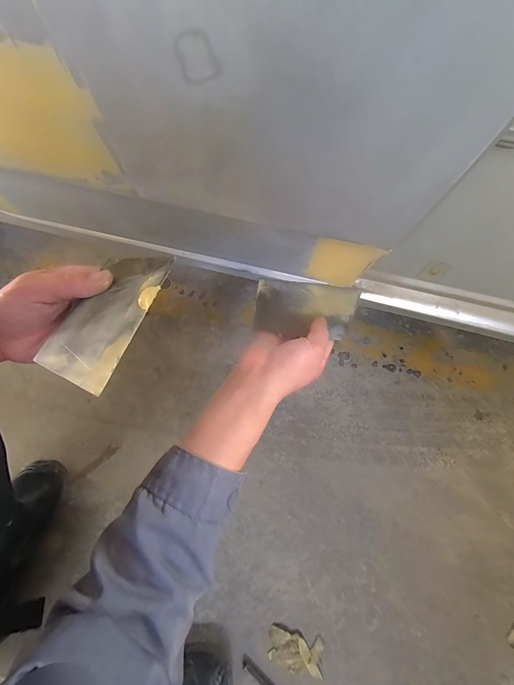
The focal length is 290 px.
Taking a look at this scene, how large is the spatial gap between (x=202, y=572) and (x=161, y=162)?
0.35 metres

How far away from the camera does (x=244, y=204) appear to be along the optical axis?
0.883 feet

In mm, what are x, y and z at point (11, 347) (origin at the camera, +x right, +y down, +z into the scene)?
(-213, 4, 254)

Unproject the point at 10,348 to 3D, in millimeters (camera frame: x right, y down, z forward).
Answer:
(-215, 5, 255)

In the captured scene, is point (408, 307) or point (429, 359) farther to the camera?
point (429, 359)

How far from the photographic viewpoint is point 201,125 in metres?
0.21

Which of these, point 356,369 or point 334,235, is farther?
point 356,369

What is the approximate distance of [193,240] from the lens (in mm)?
368

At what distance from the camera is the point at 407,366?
63.5cm

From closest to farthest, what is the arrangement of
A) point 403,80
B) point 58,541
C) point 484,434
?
point 403,80
point 58,541
point 484,434

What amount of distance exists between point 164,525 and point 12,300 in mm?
223

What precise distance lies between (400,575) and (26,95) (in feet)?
2.49

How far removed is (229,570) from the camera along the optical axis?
1.600 feet

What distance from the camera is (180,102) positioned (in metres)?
0.20

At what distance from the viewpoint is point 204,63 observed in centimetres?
17.0

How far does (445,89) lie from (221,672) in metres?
0.68

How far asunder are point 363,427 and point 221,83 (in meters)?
0.57

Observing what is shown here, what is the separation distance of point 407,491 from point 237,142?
605 mm

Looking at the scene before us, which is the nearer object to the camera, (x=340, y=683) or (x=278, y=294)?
(x=278, y=294)

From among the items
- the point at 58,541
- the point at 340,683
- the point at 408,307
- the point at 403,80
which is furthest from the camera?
the point at 58,541

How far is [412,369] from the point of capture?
63.1 cm

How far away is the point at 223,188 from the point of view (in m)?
0.26

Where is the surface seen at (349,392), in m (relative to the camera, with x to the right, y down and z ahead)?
(0.193, 0.105, 0.611)
